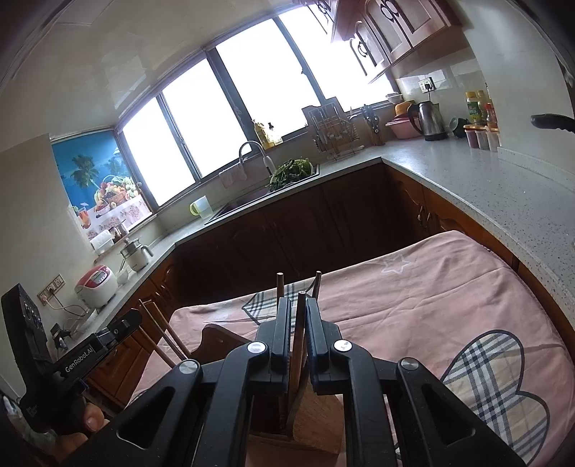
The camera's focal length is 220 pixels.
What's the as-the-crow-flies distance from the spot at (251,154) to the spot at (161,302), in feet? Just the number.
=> 4.1
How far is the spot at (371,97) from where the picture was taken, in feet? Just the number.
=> 4.7
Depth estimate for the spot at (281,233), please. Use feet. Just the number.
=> 4.2
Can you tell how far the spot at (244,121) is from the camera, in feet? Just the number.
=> 5.4
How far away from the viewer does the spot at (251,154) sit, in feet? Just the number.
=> 5.3
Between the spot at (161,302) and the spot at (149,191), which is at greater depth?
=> spot at (149,191)
